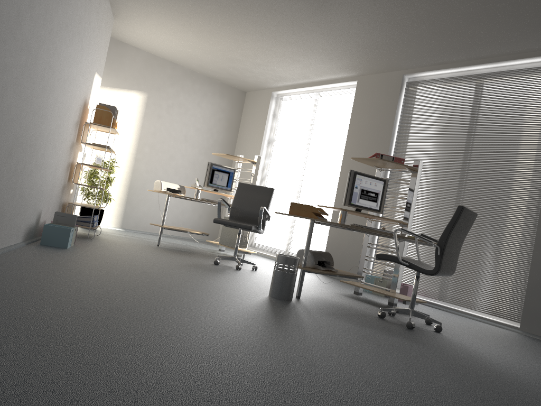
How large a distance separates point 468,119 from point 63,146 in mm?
4665

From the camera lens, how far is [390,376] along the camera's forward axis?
2.33m

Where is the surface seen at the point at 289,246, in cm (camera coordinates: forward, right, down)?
(776, 32, 72)

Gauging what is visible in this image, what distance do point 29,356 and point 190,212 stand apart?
22.8 ft

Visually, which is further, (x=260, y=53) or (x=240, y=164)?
(x=240, y=164)

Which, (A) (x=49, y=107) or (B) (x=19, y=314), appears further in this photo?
(A) (x=49, y=107)

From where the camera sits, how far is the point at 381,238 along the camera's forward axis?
6.28m

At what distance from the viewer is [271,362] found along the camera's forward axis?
218cm

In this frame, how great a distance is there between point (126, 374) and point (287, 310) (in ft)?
6.48

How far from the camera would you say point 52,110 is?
14.2 feet

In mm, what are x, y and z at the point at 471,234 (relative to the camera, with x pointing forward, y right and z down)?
(5364, 2301, 366)

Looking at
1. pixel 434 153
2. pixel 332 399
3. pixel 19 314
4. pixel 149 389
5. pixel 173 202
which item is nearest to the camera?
pixel 149 389

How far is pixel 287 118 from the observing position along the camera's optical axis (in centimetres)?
838

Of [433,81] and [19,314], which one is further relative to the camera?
[433,81]

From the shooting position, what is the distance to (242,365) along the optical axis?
206 cm

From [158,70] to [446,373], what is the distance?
6.86 meters

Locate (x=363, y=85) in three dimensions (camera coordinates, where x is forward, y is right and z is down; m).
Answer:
(6.89, 1.37, -1.73)

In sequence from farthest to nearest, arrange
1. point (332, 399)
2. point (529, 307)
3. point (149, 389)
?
1. point (529, 307)
2. point (332, 399)
3. point (149, 389)

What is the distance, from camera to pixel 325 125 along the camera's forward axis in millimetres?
7477

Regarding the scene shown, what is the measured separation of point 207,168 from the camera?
272 inches

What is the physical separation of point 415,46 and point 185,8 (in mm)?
2819

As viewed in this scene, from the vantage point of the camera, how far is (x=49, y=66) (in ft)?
13.0

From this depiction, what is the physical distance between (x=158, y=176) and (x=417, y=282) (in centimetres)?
533
